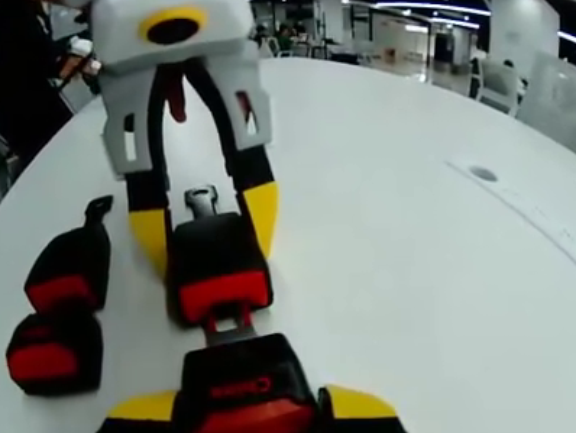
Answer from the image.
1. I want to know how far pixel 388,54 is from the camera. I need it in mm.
5440 mm
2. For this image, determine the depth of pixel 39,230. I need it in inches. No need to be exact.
9 in
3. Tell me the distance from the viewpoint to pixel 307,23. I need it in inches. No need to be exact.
214 in
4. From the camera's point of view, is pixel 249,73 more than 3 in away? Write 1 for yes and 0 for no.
1
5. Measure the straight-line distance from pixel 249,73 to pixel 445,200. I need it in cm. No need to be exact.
21 cm
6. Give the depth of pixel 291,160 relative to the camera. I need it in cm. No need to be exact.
32 cm
